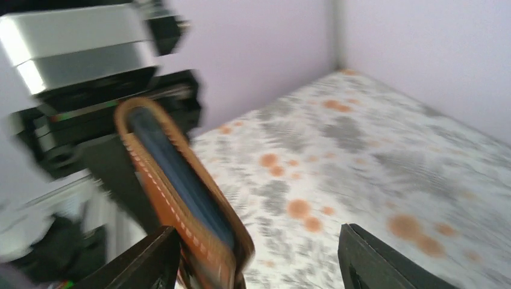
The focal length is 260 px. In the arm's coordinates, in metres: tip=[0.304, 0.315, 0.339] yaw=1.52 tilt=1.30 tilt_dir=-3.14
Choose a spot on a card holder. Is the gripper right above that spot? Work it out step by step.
Card holder: at (192, 207)
Where the gripper would land: below the image
Error right in the image ≈ -0.014 m
Error up in the image ≈ -0.006 m (measured parallel to the ground, though from here the point appears above the landing spot)
Image right, in the arm's axes = (cos(yaw), sin(yaw)) = (cos(1.52), sin(1.52)) = (0.051, 0.999)
Image up, in the arm's axes = (-sin(yaw), cos(yaw)) = (-0.999, 0.051)
Move = error right × image right + error up × image up = -0.014 × (0.051, 0.999) + (-0.006) × (-0.999, 0.051) = (0.005, -0.014) m
Target = tip + move = (0.304, 0.315) + (0.005, -0.014) = (0.309, 0.301) m
Length of the move = √(0.005² + (-0.014)²) = 0.015 m
Lined up (within 0.02 m)? 0.015 < 0.02, so yes
